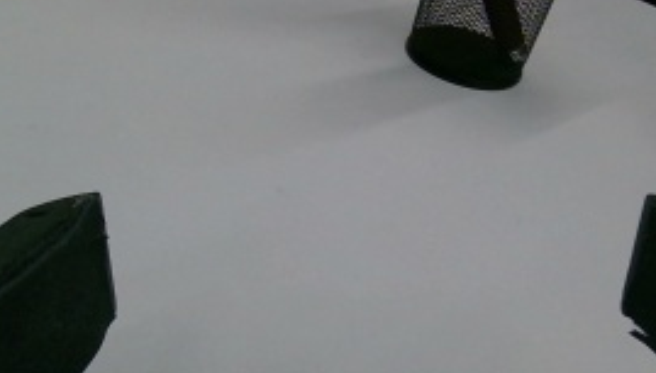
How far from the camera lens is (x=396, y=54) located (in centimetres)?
36.5

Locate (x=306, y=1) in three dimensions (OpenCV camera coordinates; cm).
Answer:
(-1.7, -14.2, 41.2)

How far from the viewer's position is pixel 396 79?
33.7cm

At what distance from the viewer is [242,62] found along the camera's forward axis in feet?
1.05

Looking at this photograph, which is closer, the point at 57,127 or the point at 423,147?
the point at 57,127

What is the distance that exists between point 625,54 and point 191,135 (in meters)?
0.38

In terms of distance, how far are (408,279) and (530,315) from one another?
0.161 ft

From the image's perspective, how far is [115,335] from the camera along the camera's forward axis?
0.538ft

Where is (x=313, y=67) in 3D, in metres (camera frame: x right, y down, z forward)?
(-0.009, -0.074, 0.331)

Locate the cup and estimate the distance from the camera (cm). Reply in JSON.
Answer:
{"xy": [493, 3], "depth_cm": 31.4}

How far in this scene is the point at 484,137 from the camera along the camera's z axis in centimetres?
30.0

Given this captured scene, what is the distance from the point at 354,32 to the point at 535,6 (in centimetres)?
12.3

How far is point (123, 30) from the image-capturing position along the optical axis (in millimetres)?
324

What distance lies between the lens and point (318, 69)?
32.9 cm

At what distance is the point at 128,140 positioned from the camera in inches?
9.52

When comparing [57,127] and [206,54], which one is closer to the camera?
[57,127]

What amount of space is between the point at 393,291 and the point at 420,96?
0.527 feet

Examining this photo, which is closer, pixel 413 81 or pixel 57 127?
pixel 57 127
